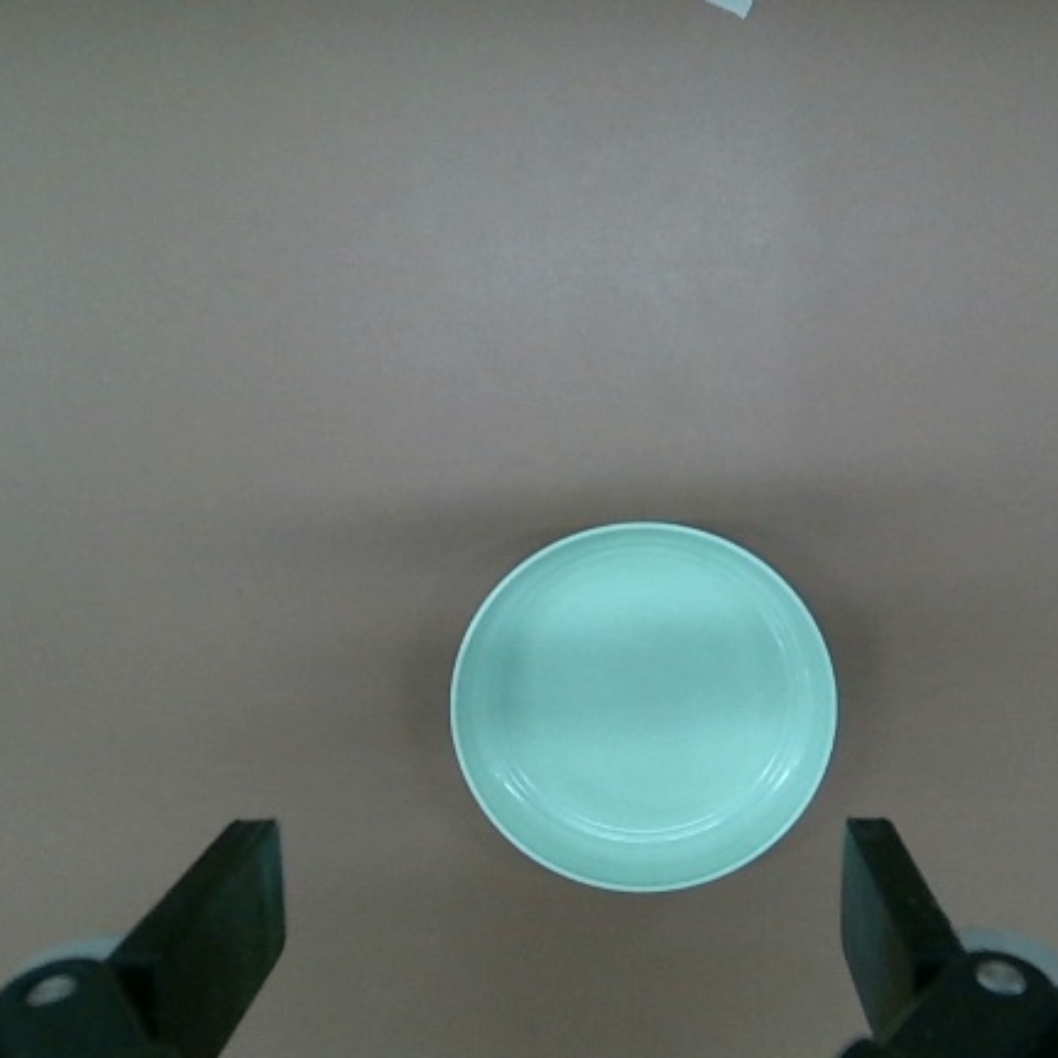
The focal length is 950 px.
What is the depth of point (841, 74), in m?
0.469
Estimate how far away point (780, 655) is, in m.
0.496
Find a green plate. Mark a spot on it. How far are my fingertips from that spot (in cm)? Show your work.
Where the fingertips would meet: at (565, 839), depth ≈ 16.4 cm
Green plate: at (647, 677), depth ≈ 50.2 cm
Ahead = object depth − fingertip depth = 50.2 − 16.4 = 33.8 cm
Right of the fingertips ≈ 2.3 cm
Down from the fingertips ≈ 4.1 cm
Distance = √(ahead² + right² + down²) = √(33.8² + 2.3² + 4.1²) = 34.1 cm
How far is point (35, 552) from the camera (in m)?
0.499
